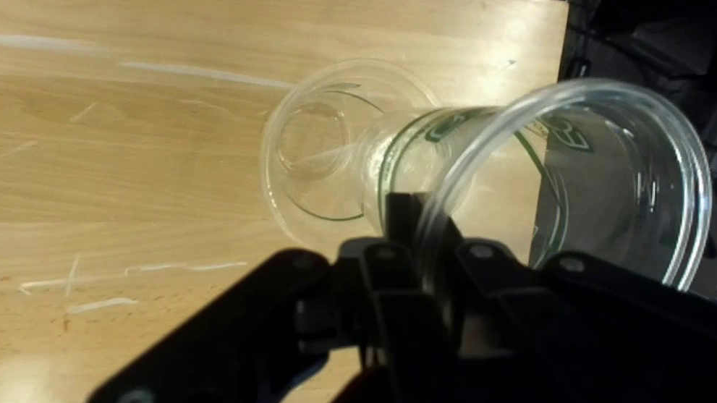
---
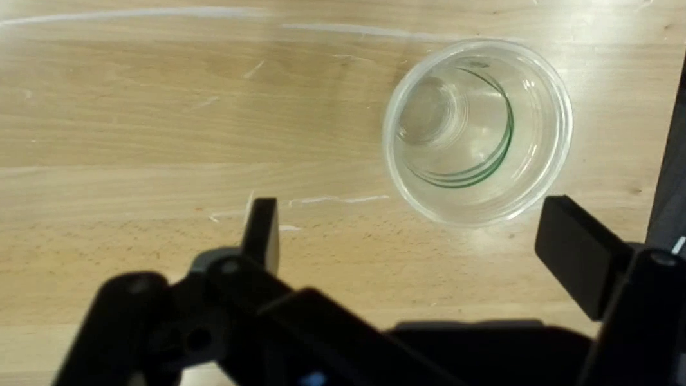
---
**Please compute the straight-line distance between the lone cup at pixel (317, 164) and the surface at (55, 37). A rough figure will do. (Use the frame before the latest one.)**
17 centimeters

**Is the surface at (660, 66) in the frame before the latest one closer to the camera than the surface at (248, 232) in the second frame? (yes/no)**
no

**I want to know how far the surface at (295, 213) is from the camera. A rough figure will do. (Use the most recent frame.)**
37 centimeters

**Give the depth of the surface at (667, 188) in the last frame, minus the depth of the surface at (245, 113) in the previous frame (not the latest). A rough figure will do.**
99 centimeters

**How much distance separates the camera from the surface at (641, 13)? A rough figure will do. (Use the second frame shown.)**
34 centimeters

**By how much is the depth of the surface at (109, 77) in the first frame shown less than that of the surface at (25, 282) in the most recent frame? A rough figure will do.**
5 centimeters

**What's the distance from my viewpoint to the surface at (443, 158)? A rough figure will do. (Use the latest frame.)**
36 centimeters

